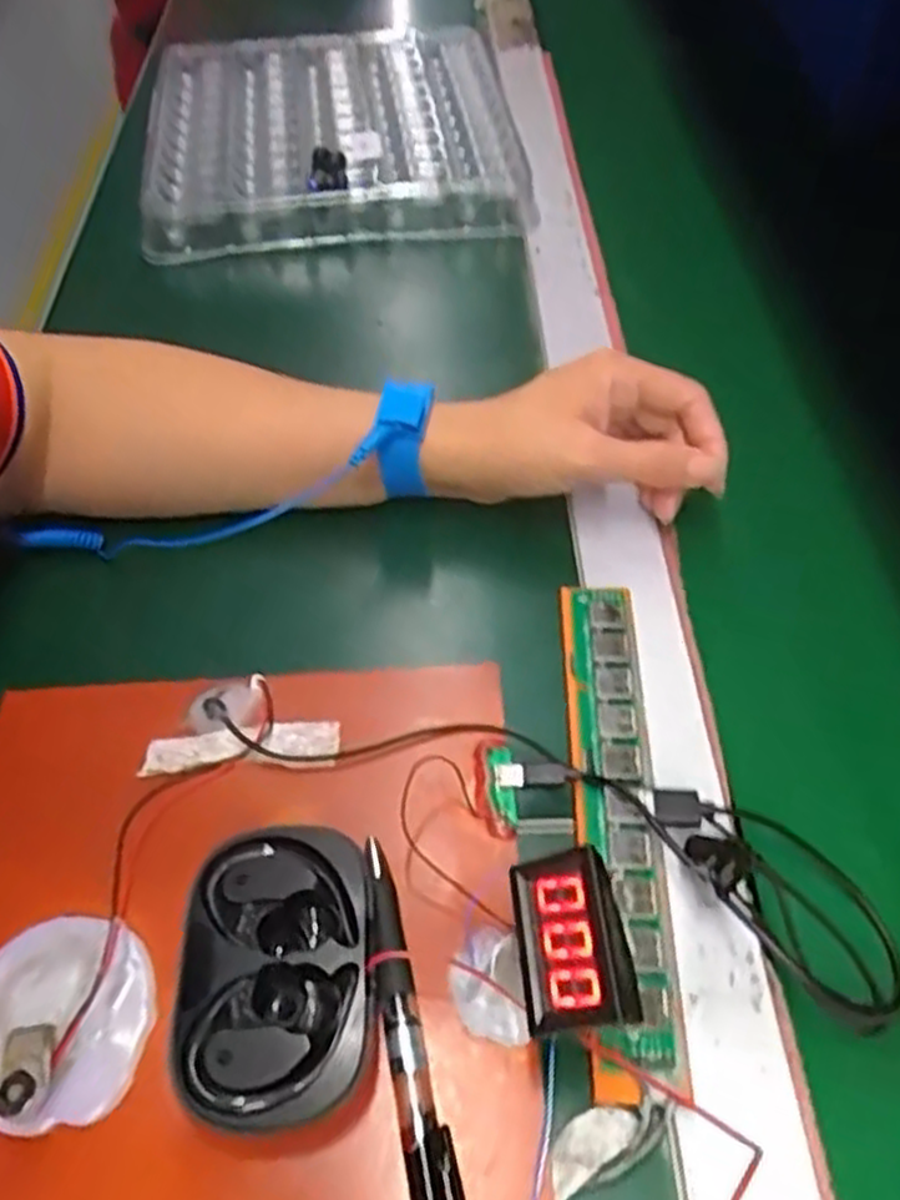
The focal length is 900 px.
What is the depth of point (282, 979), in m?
0.27
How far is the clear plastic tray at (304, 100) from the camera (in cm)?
62.3
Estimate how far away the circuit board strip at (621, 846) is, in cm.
32.9
